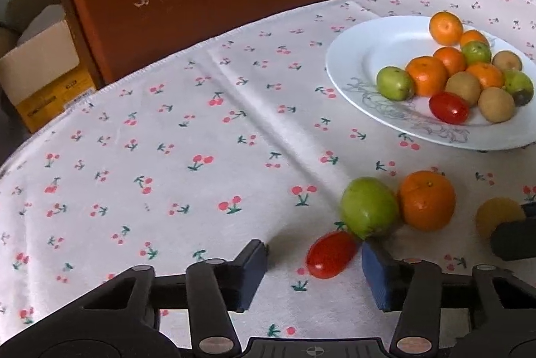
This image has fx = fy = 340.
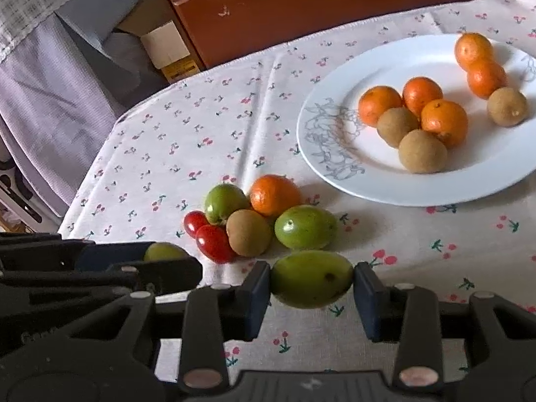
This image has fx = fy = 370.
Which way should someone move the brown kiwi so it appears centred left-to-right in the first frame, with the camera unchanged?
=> Left
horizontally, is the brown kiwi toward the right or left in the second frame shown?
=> Right
